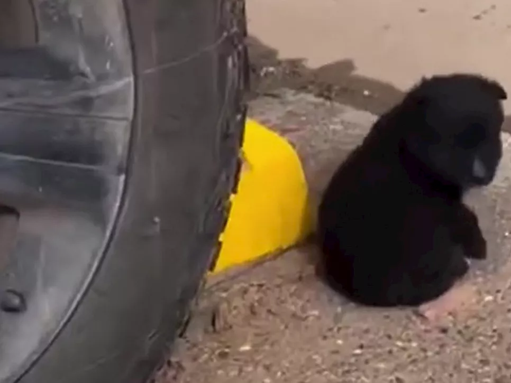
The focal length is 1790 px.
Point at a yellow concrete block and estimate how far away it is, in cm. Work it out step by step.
Location: (265, 201)
Edges: (251, 260), (278, 134)
Apparent size = sqrt((278 - 251)^2 + (260 - 134)^2) = 129 px
Actual size: about 14.6 cm
Distance = focal length * actual size / apparent size = 1790 * 14.6 / 129 = 202.6 cm
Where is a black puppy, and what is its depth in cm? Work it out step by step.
Location: (413, 193)
Edges: (356, 301), (476, 76)
Apparent size = sqrt((476 - 356)^2 + (301 - 76)^2) = 255 px
Actual size: about 27.7 cm
Distance = focal length * actual size / apparent size = 1790 * 27.7 / 255 = 194.4 cm
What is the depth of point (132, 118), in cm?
164.1
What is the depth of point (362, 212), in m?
1.915
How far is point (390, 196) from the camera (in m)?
1.918
